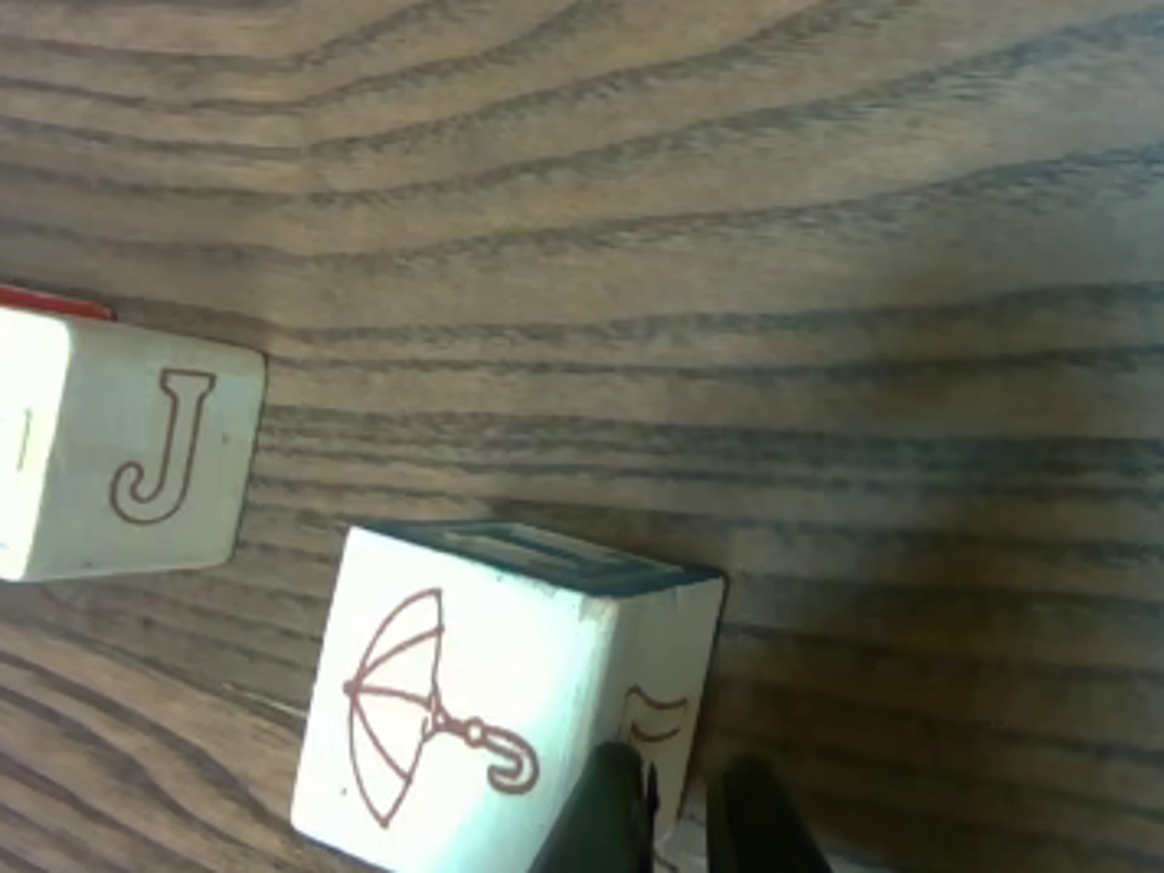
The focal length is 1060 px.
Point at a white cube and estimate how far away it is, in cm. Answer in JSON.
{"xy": [518, 642], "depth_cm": 9.4}
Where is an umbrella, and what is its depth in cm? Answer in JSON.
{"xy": [397, 698], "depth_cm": 9.6}
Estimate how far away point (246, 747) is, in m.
0.142
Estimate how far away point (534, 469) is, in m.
0.129
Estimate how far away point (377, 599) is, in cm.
9.8
